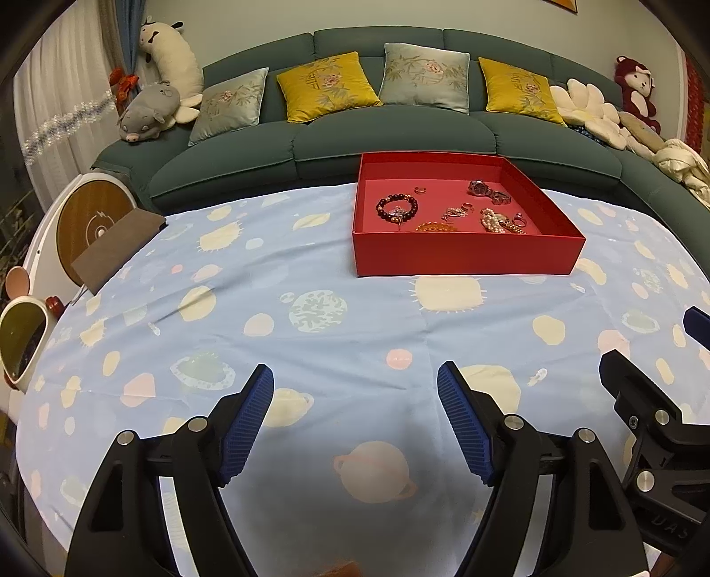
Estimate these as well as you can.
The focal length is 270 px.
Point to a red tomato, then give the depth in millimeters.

There isn't a red tomato in this view.

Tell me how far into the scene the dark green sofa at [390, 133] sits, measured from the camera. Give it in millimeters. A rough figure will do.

The dark green sofa at [390, 133] sits 783 millimeters from the camera.

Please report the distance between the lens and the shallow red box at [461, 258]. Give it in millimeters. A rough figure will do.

The shallow red box at [461, 258] appears at a camera distance of 236 millimeters.

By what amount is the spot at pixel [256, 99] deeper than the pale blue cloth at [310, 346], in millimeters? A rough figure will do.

The spot at pixel [256, 99] is more remote from the camera than the pale blue cloth at [310, 346] by 784 millimeters.

